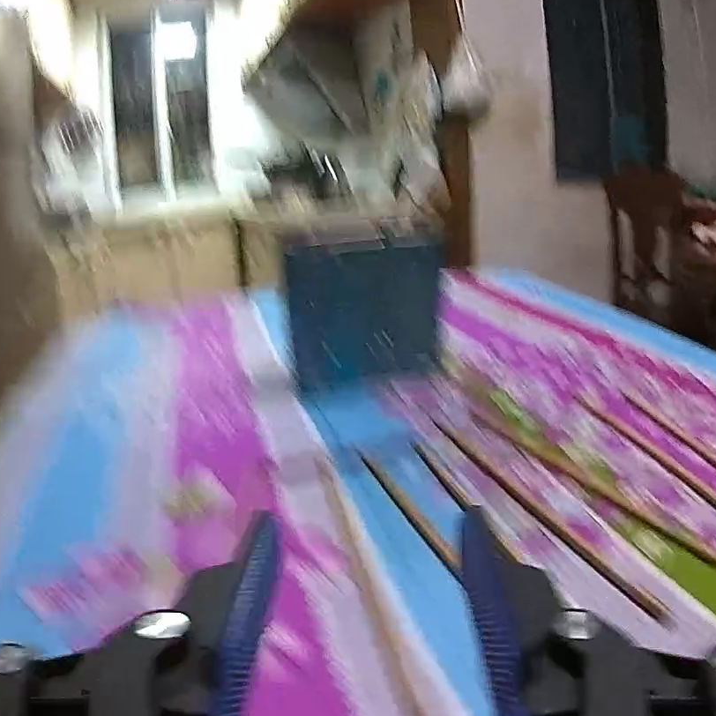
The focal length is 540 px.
Operator: The long brown wooden chopstick at (644,600) remains still. In the picture, must the blue perforated utensil holder at (360,298) travel down or up to get to it?
Robot: down
Operator: To land on the light wooden chopstick at (394,652), should the blue perforated utensil holder at (360,298) move up or down on screen?
Robot: down
Operator: Robot gripper fingers open to 6 cm: is the blue perforated utensil holder at (360,298) narrow enough to fit between them?
Robot: no
Operator: Does the long brown wooden chopstick at (644,600) lie closer to the camera than the blue perforated utensil holder at (360,298), or farther from it?
Robot: closer
Operator: Consider the long brown wooden chopstick at (644,600). Is the blue perforated utensil holder at (360,298) to its right or its left in the image?
Robot: left
Operator: Horizontally in the image, is the long brown wooden chopstick at (644,600) on the left or the right of the light wooden chopstick at (394,652)?
Robot: right
Operator: Using the light wooden chopstick at (394,652) as the baseline, is the blue perforated utensil holder at (360,298) farther from the camera or closer to it?
Robot: farther
